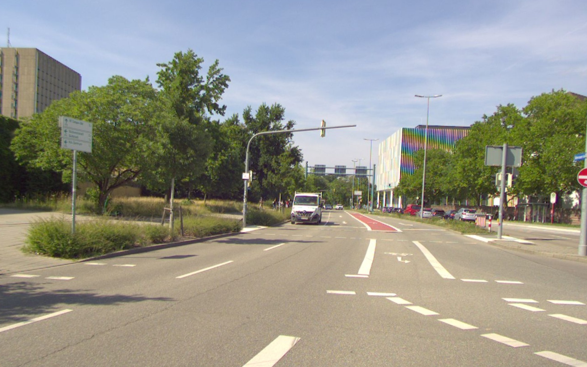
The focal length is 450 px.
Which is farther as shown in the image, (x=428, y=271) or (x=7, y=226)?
(x=7, y=226)

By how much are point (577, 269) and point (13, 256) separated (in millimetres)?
13532

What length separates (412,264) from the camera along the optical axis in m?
11.9

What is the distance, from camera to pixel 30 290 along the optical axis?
6700mm

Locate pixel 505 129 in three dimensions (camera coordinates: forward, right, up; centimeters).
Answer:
(7127, 3134, 766)

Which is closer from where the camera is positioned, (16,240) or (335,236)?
(16,240)

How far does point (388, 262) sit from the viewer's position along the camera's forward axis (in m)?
12.2

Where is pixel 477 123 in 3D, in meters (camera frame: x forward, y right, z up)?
(83.22, 31.90, 10.03)

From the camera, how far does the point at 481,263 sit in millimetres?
12546

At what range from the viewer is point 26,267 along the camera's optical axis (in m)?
8.87

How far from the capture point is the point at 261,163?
259 feet

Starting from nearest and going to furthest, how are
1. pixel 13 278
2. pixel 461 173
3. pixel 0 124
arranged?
1. pixel 13 278
2. pixel 0 124
3. pixel 461 173

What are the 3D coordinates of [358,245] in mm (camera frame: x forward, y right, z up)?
(17076, 2400, -2236)

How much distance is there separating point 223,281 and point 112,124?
2019 centimetres

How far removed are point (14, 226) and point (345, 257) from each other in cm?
1177

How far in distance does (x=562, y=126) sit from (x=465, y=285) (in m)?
64.6

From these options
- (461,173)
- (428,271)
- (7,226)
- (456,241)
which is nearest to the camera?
(428,271)

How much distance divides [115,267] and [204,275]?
7.11ft

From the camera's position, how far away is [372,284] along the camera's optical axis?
8.64 metres

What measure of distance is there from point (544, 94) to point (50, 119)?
2563 inches

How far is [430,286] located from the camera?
863 cm

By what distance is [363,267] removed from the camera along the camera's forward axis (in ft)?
36.4
